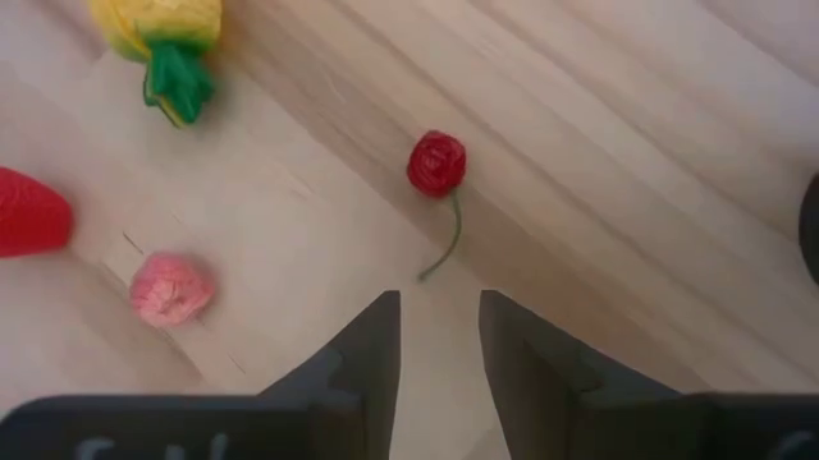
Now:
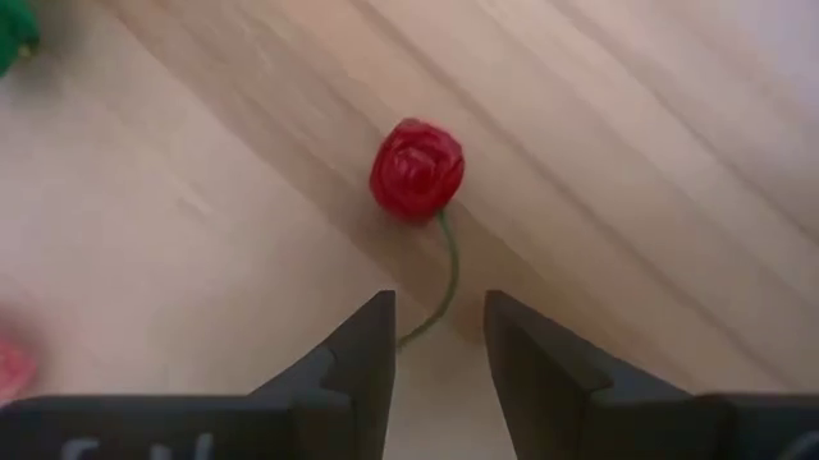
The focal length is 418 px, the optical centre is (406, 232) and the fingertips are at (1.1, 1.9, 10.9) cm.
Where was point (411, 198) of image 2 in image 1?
[433, 181]
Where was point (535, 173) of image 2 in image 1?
[521, 163]
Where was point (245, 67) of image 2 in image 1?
[328, 103]
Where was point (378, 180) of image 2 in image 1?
[412, 171]
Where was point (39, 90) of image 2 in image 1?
[209, 128]
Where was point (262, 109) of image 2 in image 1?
[340, 129]
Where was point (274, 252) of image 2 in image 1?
[350, 219]
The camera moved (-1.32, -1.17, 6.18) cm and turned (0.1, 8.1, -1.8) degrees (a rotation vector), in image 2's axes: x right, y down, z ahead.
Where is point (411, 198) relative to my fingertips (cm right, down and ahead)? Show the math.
Match in image 1: (433, 181)
Lens distortion: small
With the camera's turn undone = (433, 181) rotated by (-0.1, -8.1, 1.8) degrees = (375, 182)
Shift in x = 375 - 411 = -36 px
Pixels from centre = 375 - 406 = -31 px
Depth = (focal length * move right - pixels from centre * move ahead) / shift = (418 * (-1.32) - (-31) * 6.18) / (-36) = (-551.76 - (-191.58)) / (-36) = -360.18 / (-36) = 10.0 cm
Right of the camera = (x - centre x) * depth / focal length = (411 - 406) * 10.0 / 418 = 0.1 cm
Down from the camera = (y - centre y) * depth / focal length = (198 - 232) * 10.0 / 418 = -0.8 cm
From the fingertips = (right, down, depth) - fingertips = (0.1, -0.8, 10.0) - (1.1, 1.9, 10.9) = (-1.0, -2.7, -0.9) cm
Would closing now pinch that exact spot? no
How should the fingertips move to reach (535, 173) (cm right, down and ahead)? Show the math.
Match in image 1: (521, 163)
Lens distortion: small
With the camera's turn undone = (521, 163) rotated by (-0.1, -8.1, 1.8) degrees = (461, 168)
Shift in x = 461 - 535 = -74 px
Pixels from centre = 461 - 406 = 55 px
Depth = (focal length * move right - pixels from centre * move ahead) / shift = (418 * (-1.32) - 55 * 6.18) / (-74) = (-551.76 - 339.9) / (-74) = -891.66 / (-74) = 12.0 cm
Right of the camera = (x - centre x) * depth / focal length = (535 - 406) * 12.0 / 418 = 3.7 cm
Down from the camera = (y - centre y) * depth / focal length = (173 - 232) * 12.0 / 418 = -1.7 cm
From the fingertips = (right, down, depth) - fingertips = (3.7, -1.7, 12.0) - (1.1, 1.9, 10.9) = (2.6, -3.6, 1.1) cm
Would closing now pinch that exact spot? no
